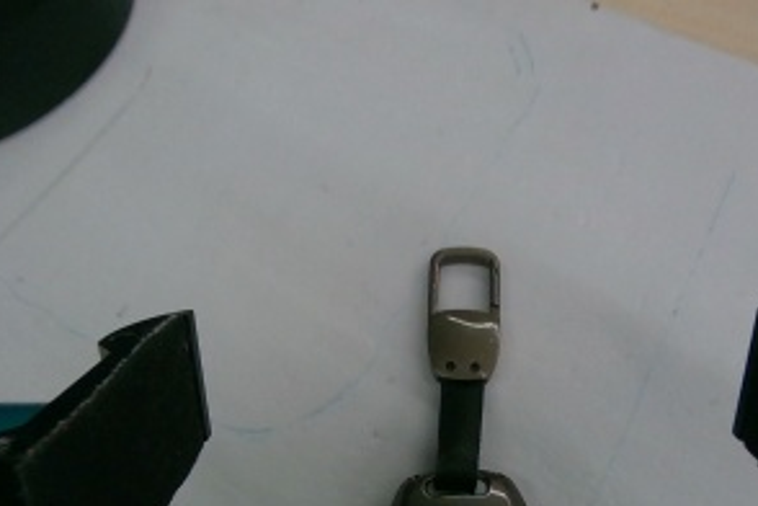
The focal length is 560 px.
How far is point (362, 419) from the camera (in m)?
0.158
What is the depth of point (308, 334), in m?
0.168
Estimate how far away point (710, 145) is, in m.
0.189
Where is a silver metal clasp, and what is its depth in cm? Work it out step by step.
Position in the image: (465, 329)
Endpoints: (429, 313), (498, 313)
Size in pixels = 498 - 429 = 69 px
Physical size ≈ 2.0 cm
Depth = focal length · physical size / size in pixels = 560 · 2.0 / 69 = 16.2 cm
